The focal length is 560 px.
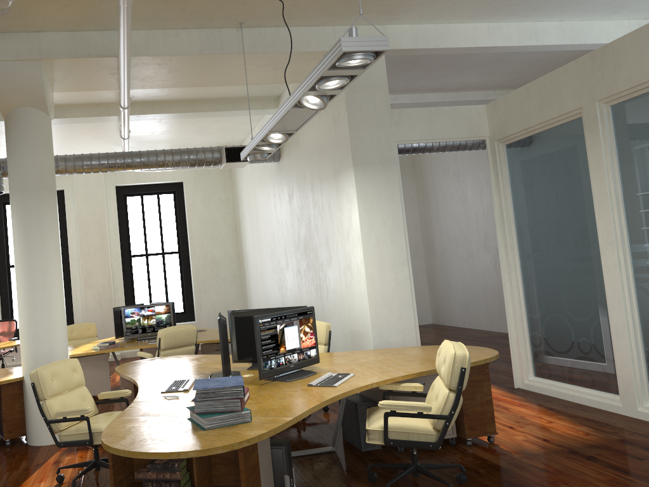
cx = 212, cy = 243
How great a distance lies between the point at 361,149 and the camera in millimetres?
6541

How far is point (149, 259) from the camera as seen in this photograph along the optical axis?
20.7 metres

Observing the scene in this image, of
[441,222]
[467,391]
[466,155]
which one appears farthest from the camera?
[441,222]

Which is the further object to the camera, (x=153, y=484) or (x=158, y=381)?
(x=158, y=381)

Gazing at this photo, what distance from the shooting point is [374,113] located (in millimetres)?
6602

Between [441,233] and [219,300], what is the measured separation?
17.8ft

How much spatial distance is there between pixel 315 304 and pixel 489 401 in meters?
3.55

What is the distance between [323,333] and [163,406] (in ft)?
9.58

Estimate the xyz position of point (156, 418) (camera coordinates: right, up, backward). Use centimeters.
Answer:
(-37, -115, -371)

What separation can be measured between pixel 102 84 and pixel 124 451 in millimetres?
5068

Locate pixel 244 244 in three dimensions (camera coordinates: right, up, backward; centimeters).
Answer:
(72, -2, -1265)

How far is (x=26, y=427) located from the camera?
6177 mm

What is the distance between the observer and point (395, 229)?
6532mm

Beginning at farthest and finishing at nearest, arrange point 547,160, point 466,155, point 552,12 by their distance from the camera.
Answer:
point 466,155 → point 552,12 → point 547,160

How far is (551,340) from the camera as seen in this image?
618 centimetres

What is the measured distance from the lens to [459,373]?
3.69 m

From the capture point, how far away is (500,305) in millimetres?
11306

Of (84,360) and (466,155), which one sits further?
(466,155)

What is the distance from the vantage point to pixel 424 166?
13673 mm

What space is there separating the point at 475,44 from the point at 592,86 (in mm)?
1877

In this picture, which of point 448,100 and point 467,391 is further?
point 448,100

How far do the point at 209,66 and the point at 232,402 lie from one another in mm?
4540

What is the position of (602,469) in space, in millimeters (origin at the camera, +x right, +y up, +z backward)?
(2807, -1626, -4044)
